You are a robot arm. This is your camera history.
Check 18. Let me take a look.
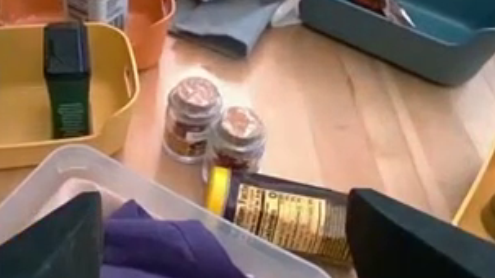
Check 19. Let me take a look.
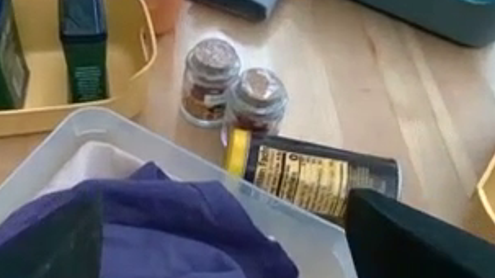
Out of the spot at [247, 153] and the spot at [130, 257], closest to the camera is the spot at [130, 257].
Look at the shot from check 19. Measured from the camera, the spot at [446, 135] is 44.6 centimetres away.
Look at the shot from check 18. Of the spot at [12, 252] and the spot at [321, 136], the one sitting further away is the spot at [321, 136].
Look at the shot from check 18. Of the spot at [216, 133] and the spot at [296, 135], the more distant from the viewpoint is the spot at [296, 135].
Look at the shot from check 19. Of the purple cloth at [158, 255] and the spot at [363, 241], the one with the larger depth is the purple cloth at [158, 255].
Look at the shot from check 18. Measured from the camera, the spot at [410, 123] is 49.2 centimetres away.
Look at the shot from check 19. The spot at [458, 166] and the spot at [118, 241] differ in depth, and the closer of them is the spot at [118, 241].
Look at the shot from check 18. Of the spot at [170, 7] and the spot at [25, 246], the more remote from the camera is the spot at [170, 7].
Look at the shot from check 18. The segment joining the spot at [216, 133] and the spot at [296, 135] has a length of 10.5 centimetres.
